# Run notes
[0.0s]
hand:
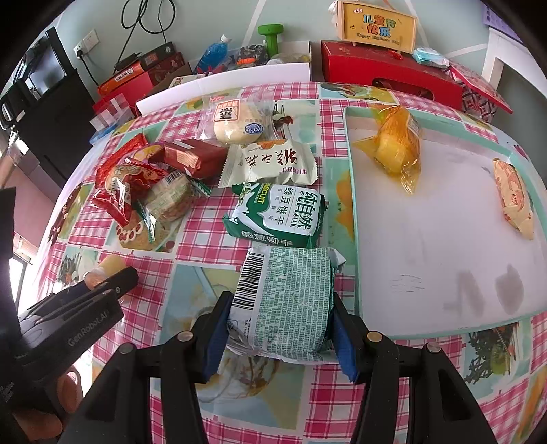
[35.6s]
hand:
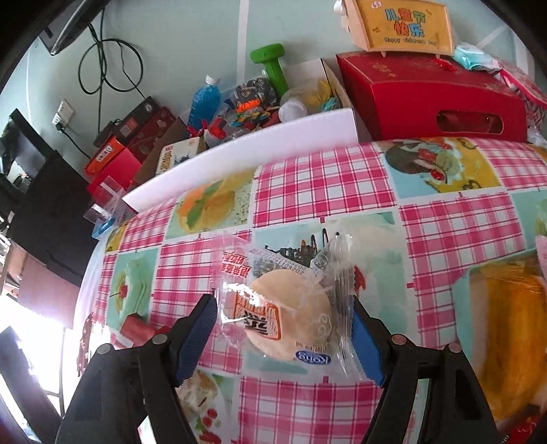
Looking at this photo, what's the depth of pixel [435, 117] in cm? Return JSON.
{"value_cm": 18.6}
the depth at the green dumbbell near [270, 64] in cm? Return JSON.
{"value_cm": 32.2}
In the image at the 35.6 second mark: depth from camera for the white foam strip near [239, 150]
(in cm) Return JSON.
{"value_cm": 23.0}
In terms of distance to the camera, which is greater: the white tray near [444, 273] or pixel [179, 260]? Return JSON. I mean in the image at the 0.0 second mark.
{"value": "pixel [179, 260]"}
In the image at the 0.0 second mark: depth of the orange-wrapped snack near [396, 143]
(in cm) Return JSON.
{"value_cm": 14.6}
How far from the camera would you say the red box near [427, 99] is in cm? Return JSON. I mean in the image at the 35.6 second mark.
{"value_cm": 17.4}
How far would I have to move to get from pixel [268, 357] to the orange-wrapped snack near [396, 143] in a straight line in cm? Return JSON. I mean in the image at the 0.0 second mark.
{"value_cm": 19.6}
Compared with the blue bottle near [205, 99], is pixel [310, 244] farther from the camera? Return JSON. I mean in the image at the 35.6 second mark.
{"value": false}
